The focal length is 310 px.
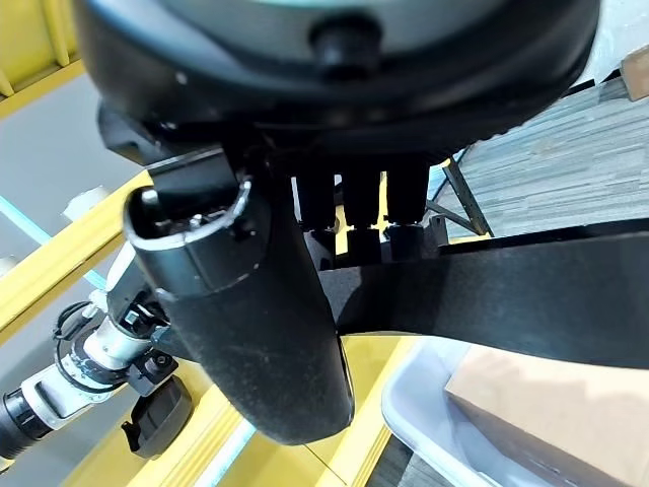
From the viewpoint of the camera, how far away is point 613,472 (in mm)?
341

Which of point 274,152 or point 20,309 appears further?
point 20,309

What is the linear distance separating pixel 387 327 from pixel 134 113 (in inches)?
3.02

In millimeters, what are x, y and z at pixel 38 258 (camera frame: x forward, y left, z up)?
(459, 433, -9)

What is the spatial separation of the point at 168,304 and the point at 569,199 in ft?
5.433

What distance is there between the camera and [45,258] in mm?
463

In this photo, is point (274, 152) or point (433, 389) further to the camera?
point (433, 389)

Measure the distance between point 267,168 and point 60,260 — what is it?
0.570 metres

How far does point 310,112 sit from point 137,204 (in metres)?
0.039

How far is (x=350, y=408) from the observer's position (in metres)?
0.096

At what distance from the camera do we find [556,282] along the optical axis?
0.066 meters

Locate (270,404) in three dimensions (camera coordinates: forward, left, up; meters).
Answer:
(0.079, 0.014, -0.039)

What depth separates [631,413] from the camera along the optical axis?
371 mm

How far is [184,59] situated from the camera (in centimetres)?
4.4

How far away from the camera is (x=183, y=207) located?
0.061 m

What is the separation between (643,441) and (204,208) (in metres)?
0.535

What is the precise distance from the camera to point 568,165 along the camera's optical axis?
1467mm

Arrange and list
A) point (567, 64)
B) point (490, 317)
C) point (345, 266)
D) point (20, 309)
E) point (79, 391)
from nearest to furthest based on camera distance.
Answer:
point (567, 64)
point (490, 317)
point (345, 266)
point (79, 391)
point (20, 309)

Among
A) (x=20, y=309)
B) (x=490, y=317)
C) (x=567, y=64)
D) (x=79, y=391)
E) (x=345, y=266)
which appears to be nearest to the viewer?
(x=567, y=64)

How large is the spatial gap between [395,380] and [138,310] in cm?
43.3

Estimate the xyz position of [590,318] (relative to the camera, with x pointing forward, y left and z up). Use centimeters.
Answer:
(6.4, -5.5, -1.4)

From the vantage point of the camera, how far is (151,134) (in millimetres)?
55

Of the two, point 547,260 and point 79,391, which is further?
point 79,391
